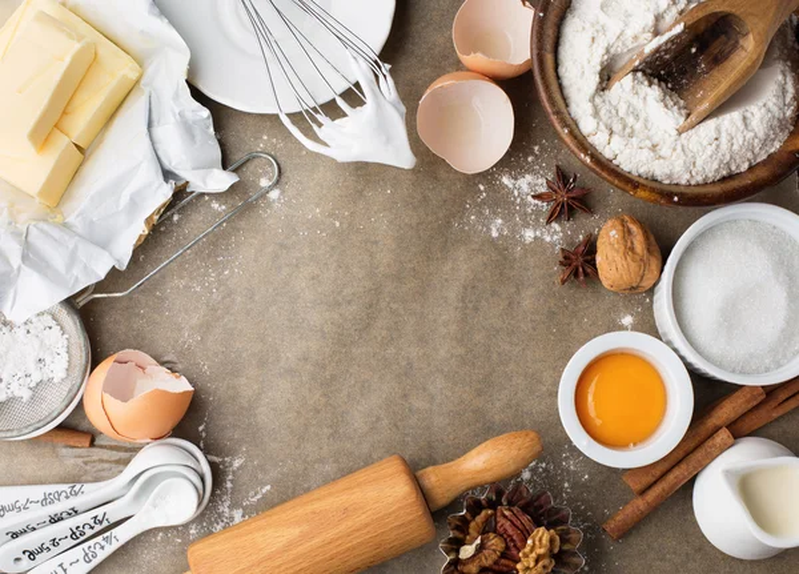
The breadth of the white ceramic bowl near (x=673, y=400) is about 5.9cm.
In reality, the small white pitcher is 5.2cm wide.
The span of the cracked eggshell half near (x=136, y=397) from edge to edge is 4.6cm.
